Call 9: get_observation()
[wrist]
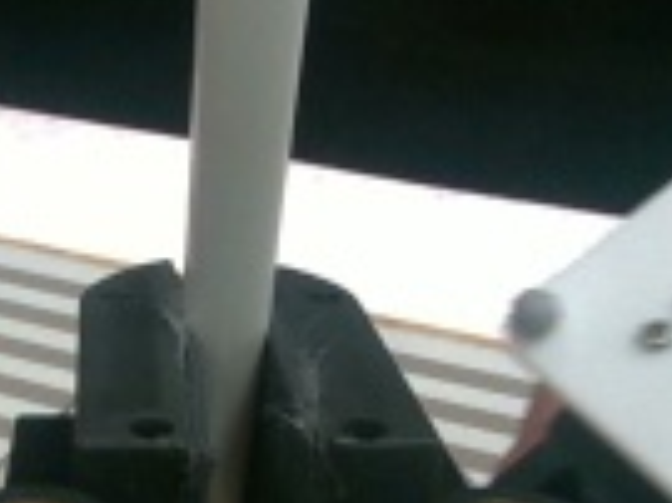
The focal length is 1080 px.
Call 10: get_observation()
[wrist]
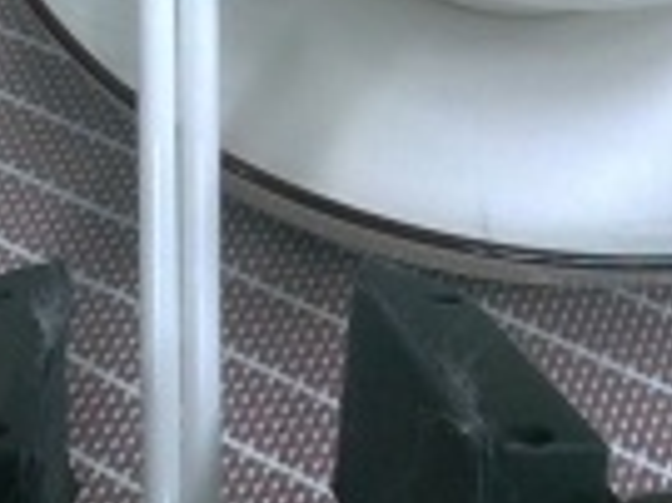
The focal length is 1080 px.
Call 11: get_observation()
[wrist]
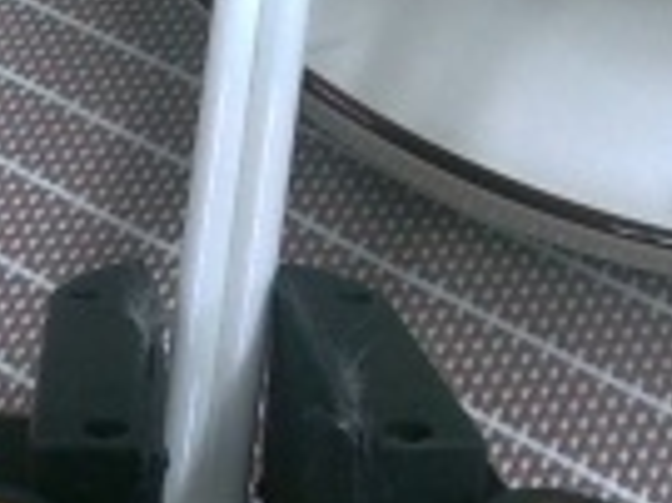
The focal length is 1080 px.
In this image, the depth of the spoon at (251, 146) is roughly 10cm.
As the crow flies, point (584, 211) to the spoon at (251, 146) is 3cm.
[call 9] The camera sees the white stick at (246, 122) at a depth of 8cm.
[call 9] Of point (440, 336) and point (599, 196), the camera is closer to point (440, 336).
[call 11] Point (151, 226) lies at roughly 14cm from the camera.
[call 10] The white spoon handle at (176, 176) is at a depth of 11cm.
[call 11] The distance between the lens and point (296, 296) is 10cm.
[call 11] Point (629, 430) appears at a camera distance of 14cm.
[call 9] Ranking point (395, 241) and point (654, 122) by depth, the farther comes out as point (395, 241).
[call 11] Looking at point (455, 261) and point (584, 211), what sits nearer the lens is point (584, 211).
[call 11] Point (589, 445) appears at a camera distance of 14cm.
